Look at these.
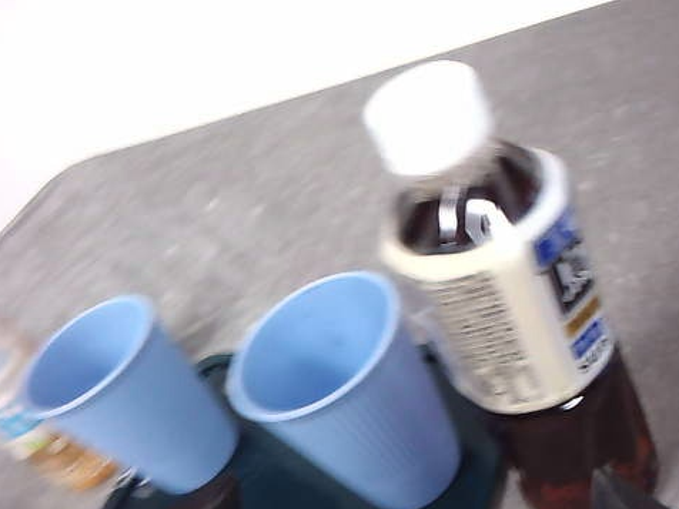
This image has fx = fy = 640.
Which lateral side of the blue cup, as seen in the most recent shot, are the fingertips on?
Right.
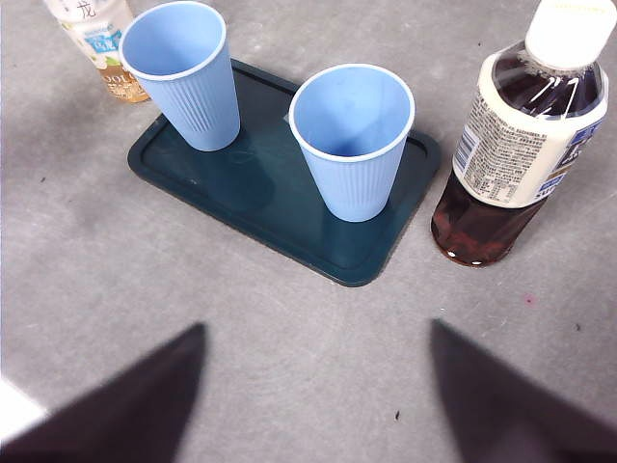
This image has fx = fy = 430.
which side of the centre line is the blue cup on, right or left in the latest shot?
Left.
